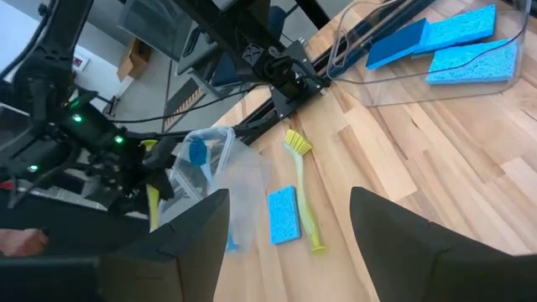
(1) Which horizontal direction does the blue brush near (198,150) take toward the blue sponge near (282,198) in this image, right or left?
Solution: Right.
(2) When the blue brush near (198,150) is moved to the blue sponge near (282,198), is the motion up or down in the image?
Solution: Down.
